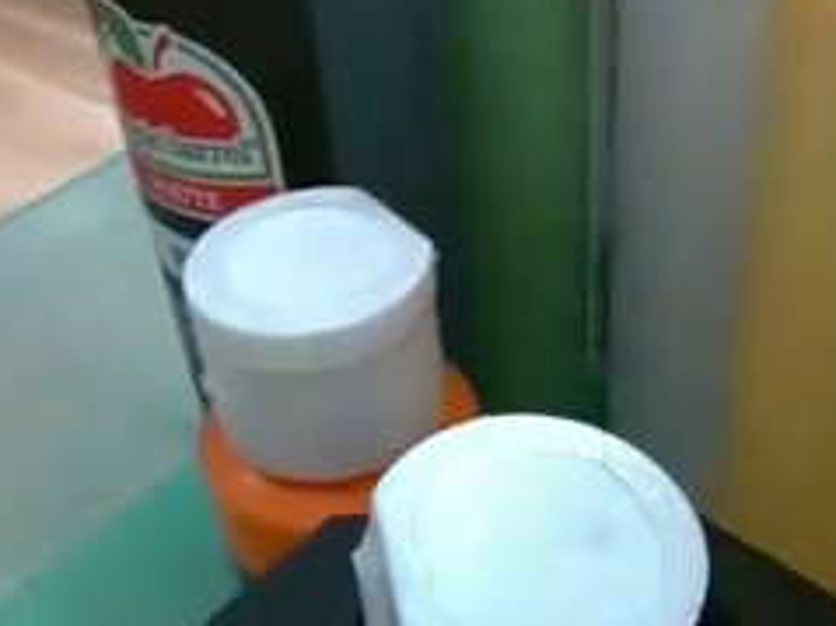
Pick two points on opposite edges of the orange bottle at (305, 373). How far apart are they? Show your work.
True span ≈ 2.5 cm
Edge pixels: (211, 400), (440, 336)
Span in the image = √((440 - 211)² + (400 - 336)²) = 238 px
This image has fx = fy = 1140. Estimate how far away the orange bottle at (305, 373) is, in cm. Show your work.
Distance = focal length × true span / span in the image = 1140 × 2.5 / 238 = 12.0 cm
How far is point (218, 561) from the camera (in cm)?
22.2
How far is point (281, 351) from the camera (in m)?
0.11
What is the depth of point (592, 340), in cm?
20.8
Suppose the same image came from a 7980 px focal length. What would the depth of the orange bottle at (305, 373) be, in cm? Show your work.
Distance = focal length × true span / span in the image = 7980 × 2.5 / 238 = 83.8 cm
